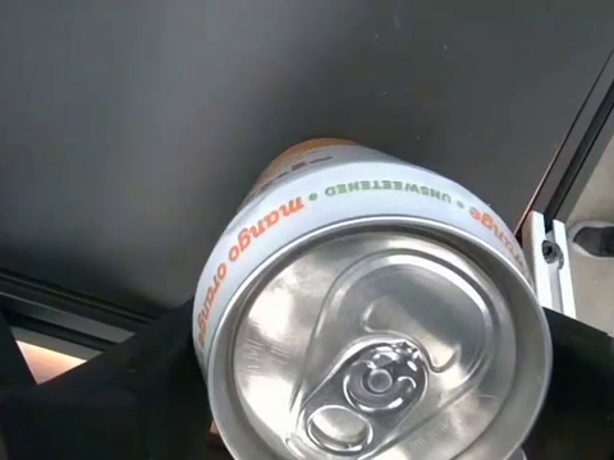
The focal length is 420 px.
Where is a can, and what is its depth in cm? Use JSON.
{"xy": [370, 327], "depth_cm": 7.0}
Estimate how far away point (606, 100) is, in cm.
17.1
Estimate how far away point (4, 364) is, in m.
0.134
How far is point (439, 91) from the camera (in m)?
0.166
